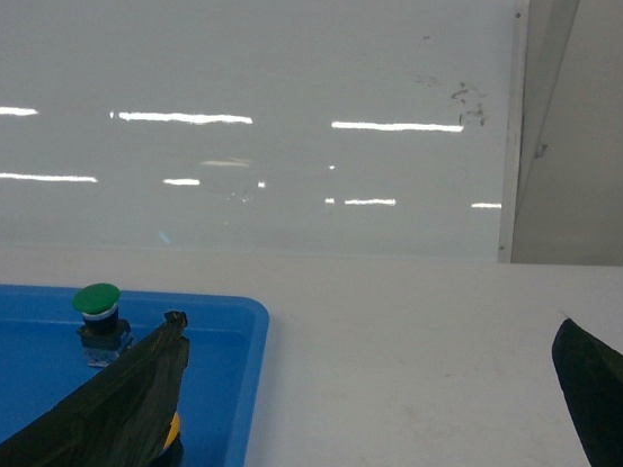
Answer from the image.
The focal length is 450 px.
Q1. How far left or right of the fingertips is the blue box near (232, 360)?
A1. left 10.7 centimetres

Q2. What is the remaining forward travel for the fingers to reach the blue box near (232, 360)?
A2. 24.1 centimetres

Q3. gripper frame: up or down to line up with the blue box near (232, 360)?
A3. down

